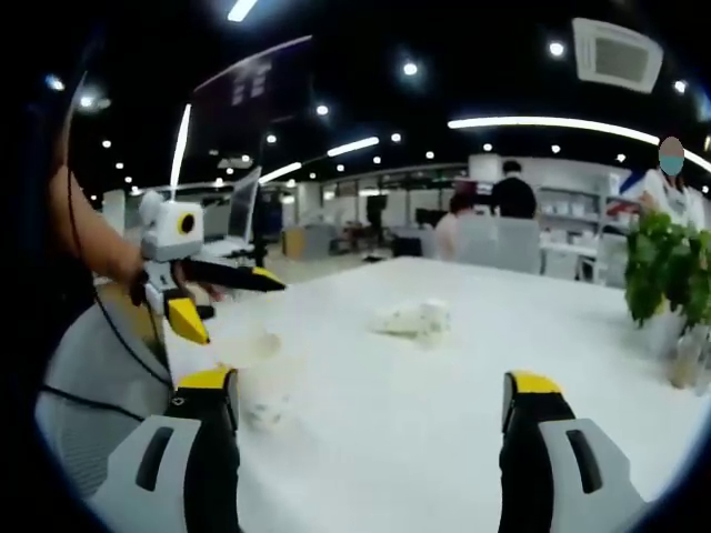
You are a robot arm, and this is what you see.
Comparing the spot at pixel (529, 113) and the spot at pixel (400, 207), the smaller distance from the camera belongs to the spot at pixel (529, 113).
From where the picture was taken, the spot at pixel (393, 124) is about 3.8 metres away.
From the lens, the spot at pixel (246, 422) is about 0.2 metres away.
The distance between the lens and the spot at pixel (193, 258) is 0.2 metres.
